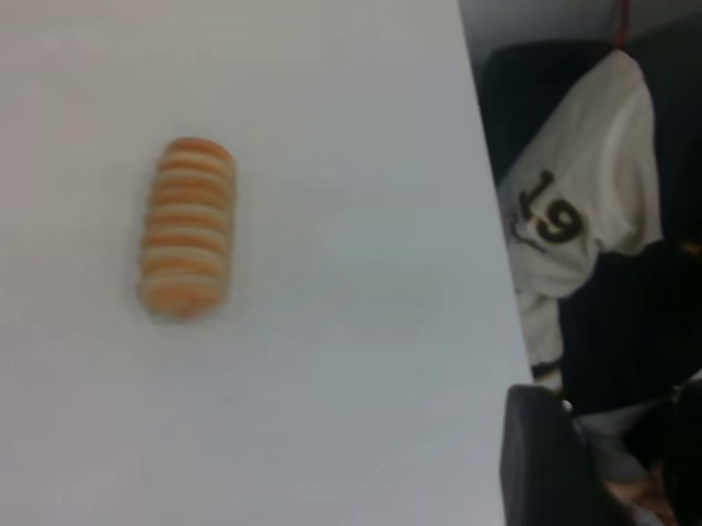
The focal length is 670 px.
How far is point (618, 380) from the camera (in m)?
0.70
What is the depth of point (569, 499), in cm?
8.6
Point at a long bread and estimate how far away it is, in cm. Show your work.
Position in the image: (188, 227)
Opposite edges: (143, 225), (233, 232)
Span in pixels = √((233 - 143)² + (232 - 225)²) = 90 px
True span ≈ 6.3 cm
Depth = focal length × true span / span in pixels = 670 × 6.3 / 90 = 46.9 cm
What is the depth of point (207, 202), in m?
0.48
